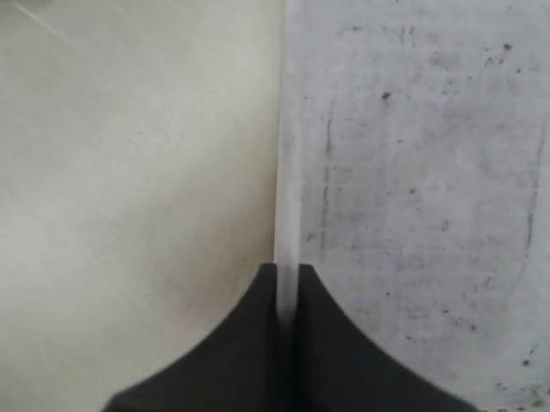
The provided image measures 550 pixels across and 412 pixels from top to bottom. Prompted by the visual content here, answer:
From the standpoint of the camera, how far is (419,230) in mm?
169

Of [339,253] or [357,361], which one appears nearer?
[357,361]

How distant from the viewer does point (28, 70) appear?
0.541 ft

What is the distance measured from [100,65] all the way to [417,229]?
0.14m

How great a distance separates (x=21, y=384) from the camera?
0.601 feet

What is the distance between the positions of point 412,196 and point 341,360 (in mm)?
111

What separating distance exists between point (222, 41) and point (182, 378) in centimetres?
13.6

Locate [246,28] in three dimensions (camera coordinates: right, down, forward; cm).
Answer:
(-1.1, -6.3, 16.7)

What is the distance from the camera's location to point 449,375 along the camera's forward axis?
171 millimetres

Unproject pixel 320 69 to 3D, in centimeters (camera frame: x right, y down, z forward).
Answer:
(1.8, -4.7, 16.5)

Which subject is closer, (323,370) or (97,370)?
(323,370)

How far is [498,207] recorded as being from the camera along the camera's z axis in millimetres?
170

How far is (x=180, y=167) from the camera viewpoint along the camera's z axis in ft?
0.57

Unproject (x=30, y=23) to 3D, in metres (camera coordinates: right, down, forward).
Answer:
(-0.093, -0.063, 0.162)

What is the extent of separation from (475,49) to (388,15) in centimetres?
3.6

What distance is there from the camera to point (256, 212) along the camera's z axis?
0.18 m

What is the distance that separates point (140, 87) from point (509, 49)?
144mm

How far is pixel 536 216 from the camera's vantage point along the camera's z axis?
0.17 metres

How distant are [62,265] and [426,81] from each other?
16.5 cm

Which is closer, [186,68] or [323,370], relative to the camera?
[323,370]

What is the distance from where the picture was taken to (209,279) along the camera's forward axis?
7.17 inches
